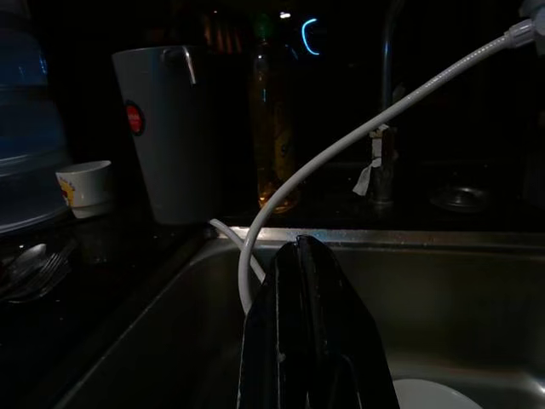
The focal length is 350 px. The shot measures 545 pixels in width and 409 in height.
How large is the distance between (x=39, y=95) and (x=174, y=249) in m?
0.359

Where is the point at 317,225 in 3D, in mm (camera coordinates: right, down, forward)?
(64, 37, 479)

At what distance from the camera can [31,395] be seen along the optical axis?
0.837 feet

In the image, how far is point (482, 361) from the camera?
44.1 cm

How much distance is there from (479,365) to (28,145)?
71.4 centimetres

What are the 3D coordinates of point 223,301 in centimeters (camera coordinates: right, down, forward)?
(-6.6, 14.2, 47.7)

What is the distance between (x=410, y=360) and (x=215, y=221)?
333 mm

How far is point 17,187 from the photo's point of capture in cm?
51.6

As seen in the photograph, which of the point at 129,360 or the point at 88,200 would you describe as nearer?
the point at 129,360

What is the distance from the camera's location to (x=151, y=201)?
19.93 inches

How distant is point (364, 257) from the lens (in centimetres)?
44.4

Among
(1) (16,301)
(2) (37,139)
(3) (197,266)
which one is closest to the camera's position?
(1) (16,301)

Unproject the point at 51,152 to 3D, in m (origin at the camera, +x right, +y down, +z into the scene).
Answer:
(-0.356, -0.075, 0.558)

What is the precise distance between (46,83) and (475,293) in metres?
0.711

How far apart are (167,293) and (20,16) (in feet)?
1.618

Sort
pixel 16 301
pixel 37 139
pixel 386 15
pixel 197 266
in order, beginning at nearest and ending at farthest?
pixel 16 301
pixel 386 15
pixel 197 266
pixel 37 139

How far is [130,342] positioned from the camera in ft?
1.117

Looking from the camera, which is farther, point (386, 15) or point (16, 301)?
point (386, 15)

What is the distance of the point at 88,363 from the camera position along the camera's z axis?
29.8cm

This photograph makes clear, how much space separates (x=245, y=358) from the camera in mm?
66

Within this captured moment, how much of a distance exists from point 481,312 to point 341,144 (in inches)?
10.91

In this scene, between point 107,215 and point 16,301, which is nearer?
point 16,301

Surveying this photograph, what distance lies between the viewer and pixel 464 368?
17.61 inches
